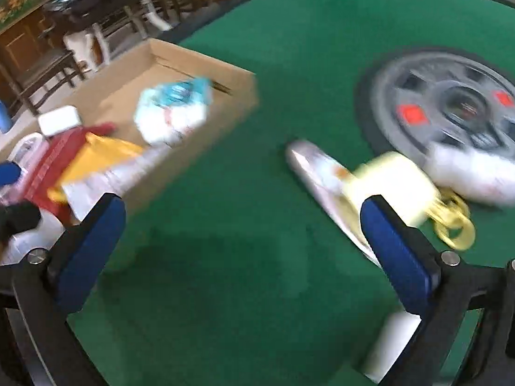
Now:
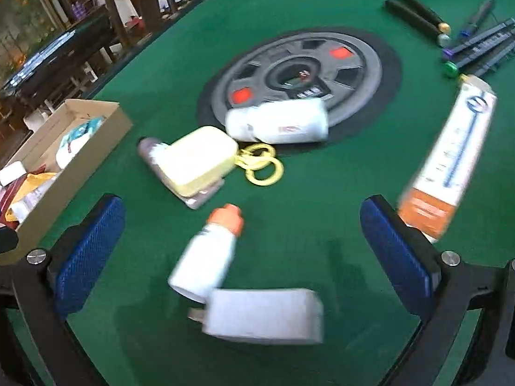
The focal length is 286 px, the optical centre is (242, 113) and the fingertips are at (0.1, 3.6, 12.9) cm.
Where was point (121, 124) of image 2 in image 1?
[244, 101]
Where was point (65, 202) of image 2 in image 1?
[153, 195]
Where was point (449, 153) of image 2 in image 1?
out of view
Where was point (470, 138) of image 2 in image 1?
out of view
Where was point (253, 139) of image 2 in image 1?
[448, 186]
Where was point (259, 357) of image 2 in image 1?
out of view
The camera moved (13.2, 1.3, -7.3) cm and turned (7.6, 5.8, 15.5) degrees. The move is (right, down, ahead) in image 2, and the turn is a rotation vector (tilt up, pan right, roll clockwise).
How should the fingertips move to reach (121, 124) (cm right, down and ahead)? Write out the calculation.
In image 1: (244, 101)
Lens distortion: too large to triangulate
Depth by eye ≈ 33.9 cm
Right of the camera ≈ -15.3 cm
Down from the camera ≈ 1.4 cm
Offset = (right, down, depth) - fingertips = (-15.3, 1.4, 33.9) - (0.1, 3.6, 12.9) = (-15.4, -2.2, 21.0) cm
Is that point where the fingertips would close? no
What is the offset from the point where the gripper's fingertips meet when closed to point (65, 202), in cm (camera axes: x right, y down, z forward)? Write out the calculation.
In image 1: (153, 195)
Lens distortion: too large to triangulate
Depth by eye ≈ 27.4 cm
Right of the camera ≈ -20.4 cm
Down from the camera ≈ 10.3 cm
Offset = (right, down, depth) - fingertips = (-20.4, 10.3, 27.4) - (0.1, 3.6, 12.9) = (-20.5, 6.7, 14.5) cm
Is that point where the fingertips would close? no
